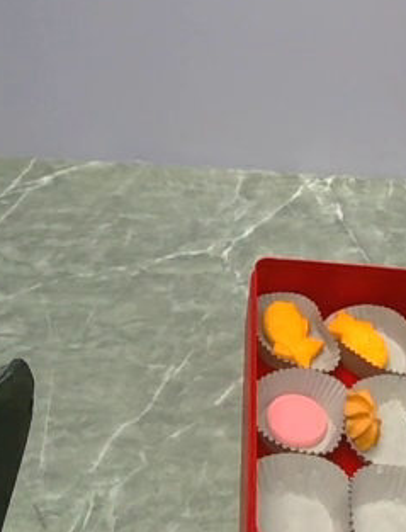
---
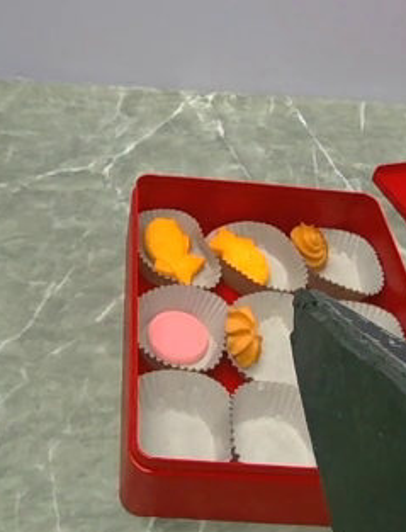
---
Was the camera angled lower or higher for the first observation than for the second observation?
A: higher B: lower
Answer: A
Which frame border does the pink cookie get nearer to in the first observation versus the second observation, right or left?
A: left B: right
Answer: B
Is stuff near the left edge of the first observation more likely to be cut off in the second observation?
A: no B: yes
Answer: B
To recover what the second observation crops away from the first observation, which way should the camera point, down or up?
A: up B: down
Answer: A
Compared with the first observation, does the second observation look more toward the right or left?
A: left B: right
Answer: B
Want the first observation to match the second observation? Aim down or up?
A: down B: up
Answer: A
